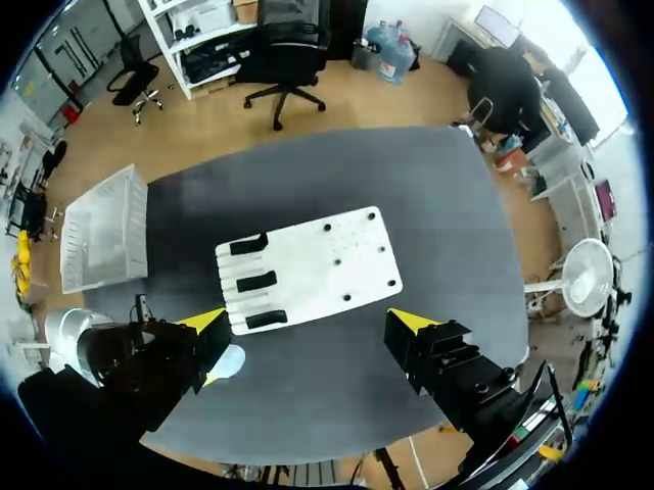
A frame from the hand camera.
Is the breadth of the board @ (328, 259) smaller than 30 centimeters? Answer: Yes
Guess how far the board @ (328, 259) is from the lens. Report lengths in centimetres. Answer: 35.3
